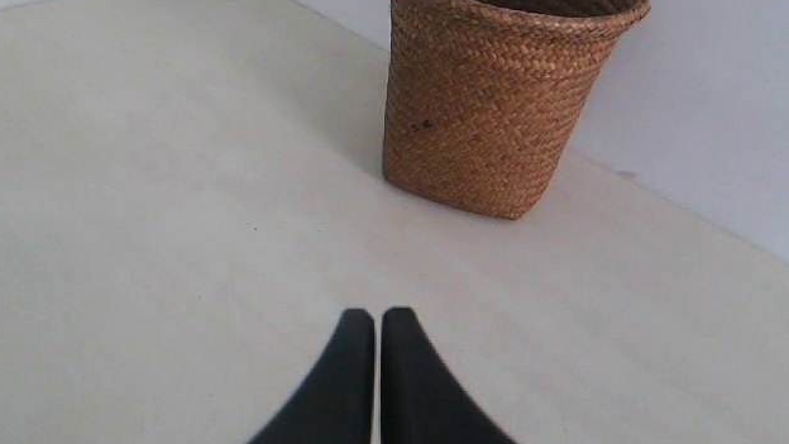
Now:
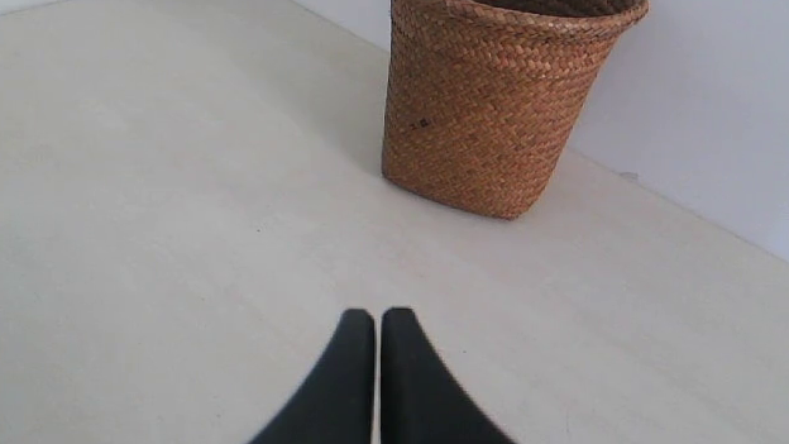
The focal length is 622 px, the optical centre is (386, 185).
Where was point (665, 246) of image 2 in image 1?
[667, 245]
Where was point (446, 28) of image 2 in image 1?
[451, 29]
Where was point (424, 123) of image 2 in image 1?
[426, 124]
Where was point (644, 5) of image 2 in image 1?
[646, 4]
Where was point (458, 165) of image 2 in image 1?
[460, 165]
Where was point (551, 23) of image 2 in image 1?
[558, 23]
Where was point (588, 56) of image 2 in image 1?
[592, 55]
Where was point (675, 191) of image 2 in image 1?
[676, 190]
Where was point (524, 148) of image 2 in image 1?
[527, 148]
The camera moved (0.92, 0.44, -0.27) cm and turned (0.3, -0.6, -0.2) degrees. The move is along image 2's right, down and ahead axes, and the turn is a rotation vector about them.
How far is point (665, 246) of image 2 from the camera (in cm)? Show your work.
Same point in image 1: (667, 245)
Lens distortion: small
With the camera's turn undone = (667, 245) rotated by (-0.3, 0.6, 0.2) degrees = (675, 250)
Disparity in x = 675 - 665 = 10 px
Pixels from centre = 675 - 386 = 289 px
Depth = (focal length * move right - pixels from centre * move ahead) / disparity = (622 * 0.92 - 289 * (-0.27)) / 10 = (572.24 - (-78.03)) / 10 = 650.27 / 10 = 65.0 cm
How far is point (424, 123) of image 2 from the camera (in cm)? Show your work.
Same point in image 1: (426, 124)
Lens distortion: small
With the camera's turn undone = (426, 124) rotated by (-0.3, 0.6, 0.2) degrees = (433, 127)
Disparity in x = 433 - 424 = 9 px, too small to triangulate
Depth: about 60.9 cm
